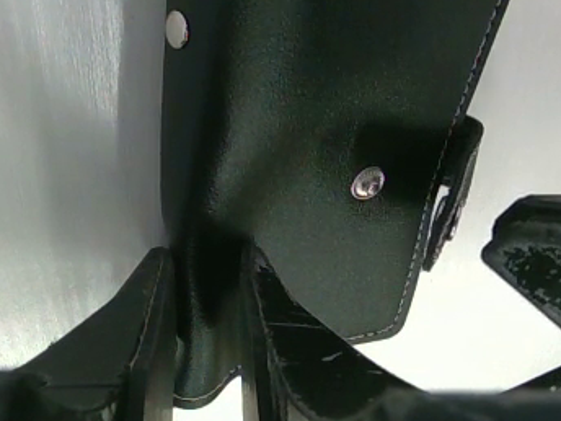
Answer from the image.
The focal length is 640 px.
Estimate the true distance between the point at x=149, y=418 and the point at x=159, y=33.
3.1 in

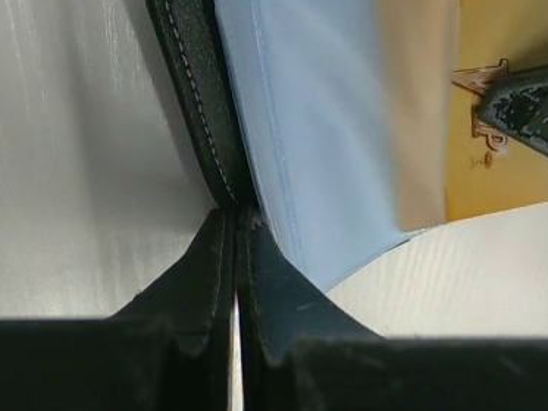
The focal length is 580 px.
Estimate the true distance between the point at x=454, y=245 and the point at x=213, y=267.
4.9 in

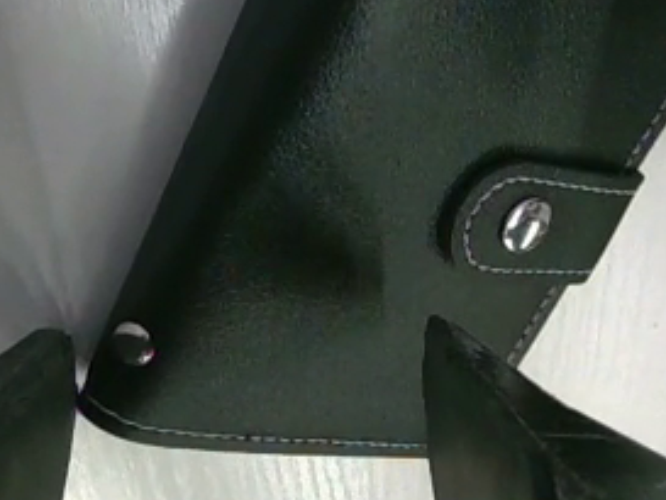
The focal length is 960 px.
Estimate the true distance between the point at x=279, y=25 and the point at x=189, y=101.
0.8 in

